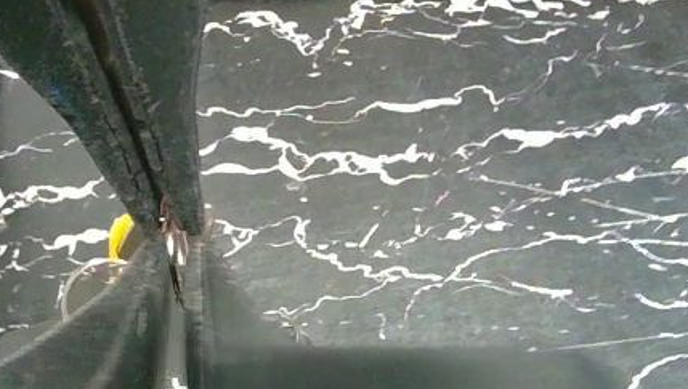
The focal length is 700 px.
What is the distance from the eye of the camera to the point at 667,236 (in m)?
0.392

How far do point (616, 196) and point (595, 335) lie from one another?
3.41 inches

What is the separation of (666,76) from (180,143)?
1.349ft

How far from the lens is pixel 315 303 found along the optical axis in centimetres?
35.4

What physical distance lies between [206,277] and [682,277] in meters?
0.323

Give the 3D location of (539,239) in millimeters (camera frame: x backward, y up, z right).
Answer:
(-385, -23, 98)

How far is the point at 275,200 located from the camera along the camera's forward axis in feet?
1.275

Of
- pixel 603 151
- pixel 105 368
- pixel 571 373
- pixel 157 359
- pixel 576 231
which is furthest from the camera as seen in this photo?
pixel 603 151

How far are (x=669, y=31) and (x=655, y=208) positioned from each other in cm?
14.8

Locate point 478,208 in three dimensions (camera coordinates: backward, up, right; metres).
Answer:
(-0.395, -0.007, 0.070)

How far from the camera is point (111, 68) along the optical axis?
0.345 ft

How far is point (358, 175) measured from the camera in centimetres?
40.3

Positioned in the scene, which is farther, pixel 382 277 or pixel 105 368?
pixel 382 277

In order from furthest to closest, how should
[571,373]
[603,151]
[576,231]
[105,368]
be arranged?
[603,151] > [576,231] > [105,368] > [571,373]

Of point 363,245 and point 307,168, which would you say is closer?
point 363,245

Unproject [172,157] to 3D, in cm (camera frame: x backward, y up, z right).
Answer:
(-12.3, 0.7, -3.1)

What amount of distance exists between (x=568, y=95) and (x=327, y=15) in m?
0.162

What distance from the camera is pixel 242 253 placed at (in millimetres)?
368

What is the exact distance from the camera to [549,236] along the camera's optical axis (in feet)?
1.272

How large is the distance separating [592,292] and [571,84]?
5.68 inches

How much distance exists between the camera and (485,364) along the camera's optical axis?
3.6cm

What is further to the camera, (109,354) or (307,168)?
(307,168)

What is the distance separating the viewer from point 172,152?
122mm
